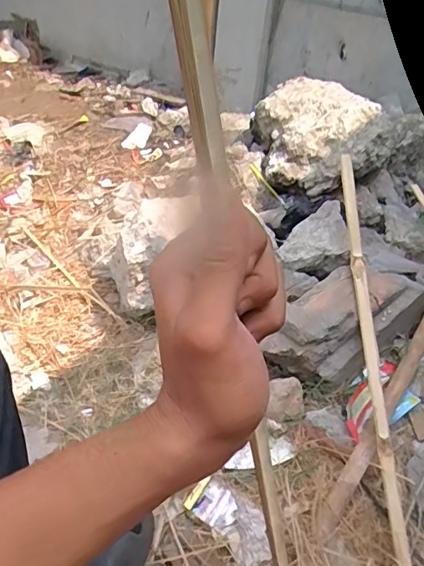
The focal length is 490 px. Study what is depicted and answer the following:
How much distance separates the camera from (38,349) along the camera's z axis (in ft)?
3.25

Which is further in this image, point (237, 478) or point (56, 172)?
point (56, 172)

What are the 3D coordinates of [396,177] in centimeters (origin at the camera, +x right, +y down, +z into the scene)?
(52.4, -29.7, 139.9)

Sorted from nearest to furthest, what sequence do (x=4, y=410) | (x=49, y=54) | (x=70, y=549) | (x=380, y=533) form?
(x=70, y=549), (x=4, y=410), (x=380, y=533), (x=49, y=54)

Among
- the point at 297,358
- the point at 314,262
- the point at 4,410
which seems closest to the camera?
the point at 4,410

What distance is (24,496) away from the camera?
0.762 ft

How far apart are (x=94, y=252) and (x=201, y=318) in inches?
38.74

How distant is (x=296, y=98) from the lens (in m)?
1.28

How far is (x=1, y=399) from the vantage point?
41.0 cm

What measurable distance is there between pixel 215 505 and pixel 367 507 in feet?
0.79

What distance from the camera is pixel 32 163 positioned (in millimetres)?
1409

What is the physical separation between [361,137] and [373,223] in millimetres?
220

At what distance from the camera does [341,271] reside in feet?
3.12

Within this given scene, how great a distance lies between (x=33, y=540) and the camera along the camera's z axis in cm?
22.3

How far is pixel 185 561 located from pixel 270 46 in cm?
145.7

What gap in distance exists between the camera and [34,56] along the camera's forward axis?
6.741 ft

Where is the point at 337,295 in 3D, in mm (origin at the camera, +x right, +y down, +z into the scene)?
(234, 24, 914)

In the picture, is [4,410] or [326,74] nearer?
[4,410]

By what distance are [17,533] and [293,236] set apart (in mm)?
927

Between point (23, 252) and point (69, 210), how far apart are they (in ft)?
0.70

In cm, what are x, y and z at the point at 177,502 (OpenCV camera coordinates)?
(-5.4, 34.8, 76.3)

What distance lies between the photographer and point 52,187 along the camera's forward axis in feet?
4.44

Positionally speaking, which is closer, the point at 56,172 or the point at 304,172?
the point at 304,172
